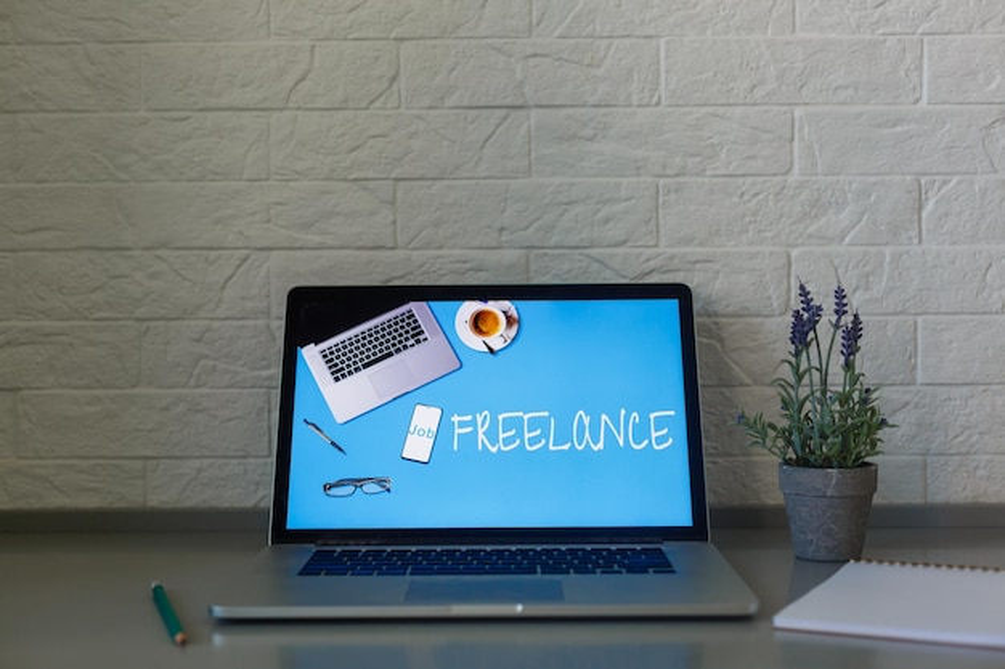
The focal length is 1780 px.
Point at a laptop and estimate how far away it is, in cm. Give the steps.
Position in the image: (490, 462)
Opposite edges: (278, 472), (697, 448)
Apparent size = sqrt((697 - 278)**2 + (472 - 448)**2) = 420 px
Real size ~ 34.5 cm
Depth = focal length * real size / apparent size = 1780 * 34.5 / 420 = 146.2 cm
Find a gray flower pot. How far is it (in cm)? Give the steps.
Position in the image: (827, 510)
Opposite edges: (825, 469), (830, 560)
Apparent size = sqrt((830 - 825)**2 + (560 - 469)**2) = 91 px
Real size ~ 7.2 cm
Depth = focal length * real size / apparent size = 1780 * 7.2 / 91 = 140.8 cm
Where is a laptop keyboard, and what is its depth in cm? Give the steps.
Position in the image: (490, 560)
Opposite edges: (301, 570), (667, 560)
Apparent size = sqrt((667 - 301)**2 + (570 - 560)**2) = 366 px
Real size ~ 28.0 cm
Depth = focal length * real size / apparent size = 1780 * 28.0 / 366 = 136.2 cm
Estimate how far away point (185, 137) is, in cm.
156.3
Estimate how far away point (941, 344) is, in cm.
155.3
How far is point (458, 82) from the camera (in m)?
1.554
